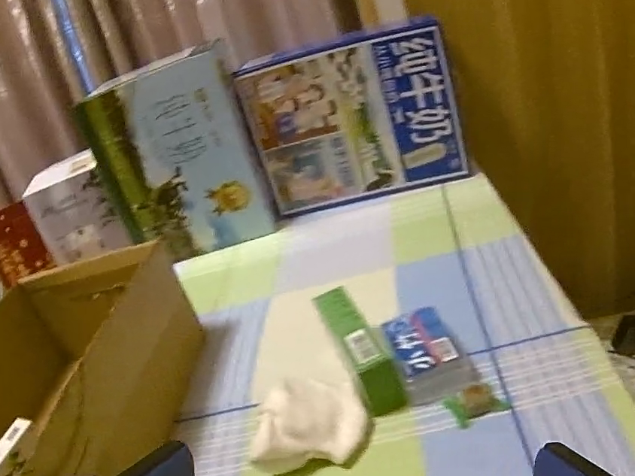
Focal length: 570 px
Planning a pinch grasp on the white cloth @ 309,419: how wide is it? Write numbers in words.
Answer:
Nine centimetres.
